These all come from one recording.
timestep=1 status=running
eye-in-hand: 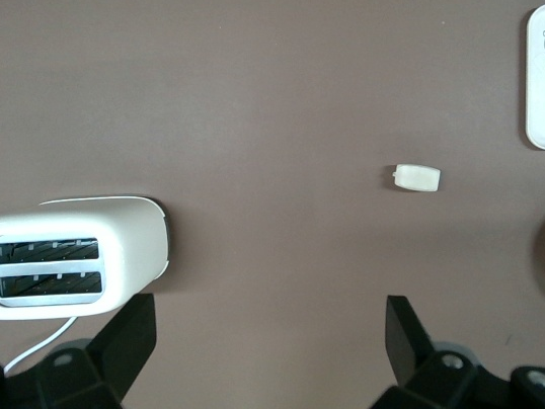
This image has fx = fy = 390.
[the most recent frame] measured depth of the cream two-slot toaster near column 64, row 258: 19.9 in
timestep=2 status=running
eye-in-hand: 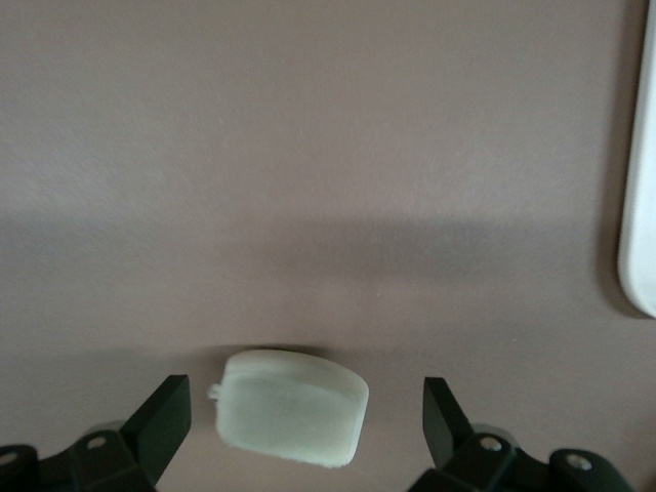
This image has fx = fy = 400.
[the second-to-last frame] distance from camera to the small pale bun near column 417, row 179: 22.6 in
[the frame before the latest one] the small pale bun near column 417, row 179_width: 1.5 in
